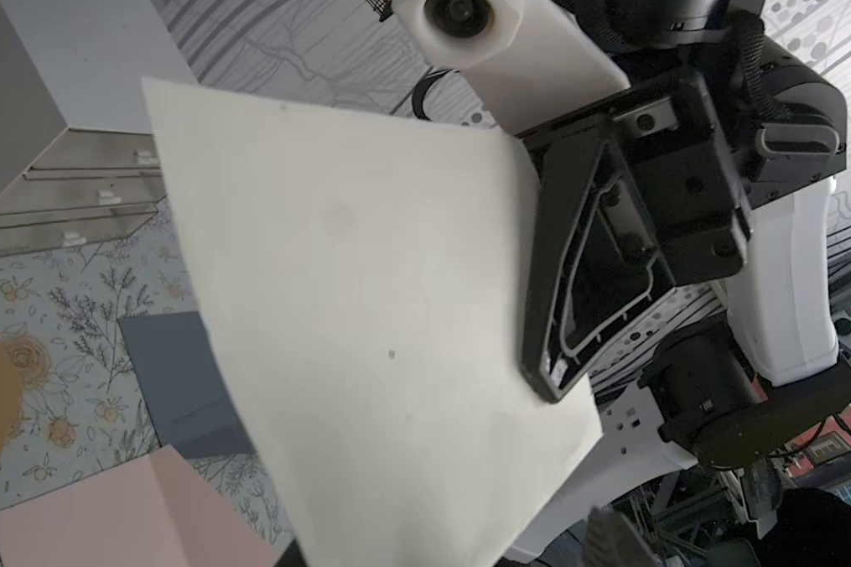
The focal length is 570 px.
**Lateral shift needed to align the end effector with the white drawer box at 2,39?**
287 mm to the left, approximately.

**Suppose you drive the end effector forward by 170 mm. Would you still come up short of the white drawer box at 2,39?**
Yes

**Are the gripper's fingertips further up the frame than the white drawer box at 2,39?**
No.

